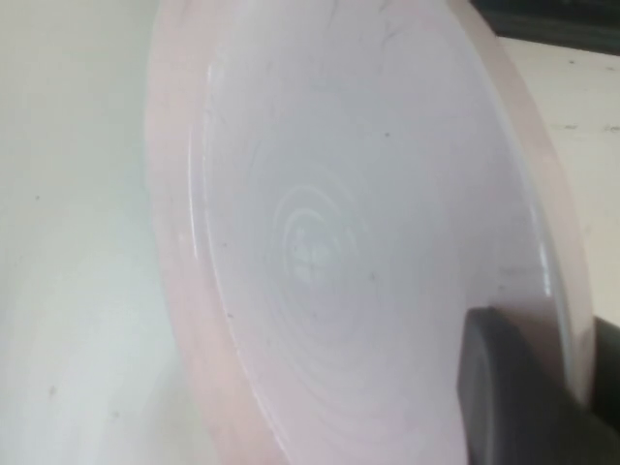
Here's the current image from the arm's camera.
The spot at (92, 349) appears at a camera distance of 39.4 centimeters.
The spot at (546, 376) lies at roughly 8.6 centimeters from the camera.
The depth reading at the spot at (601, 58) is 25.5 centimeters.
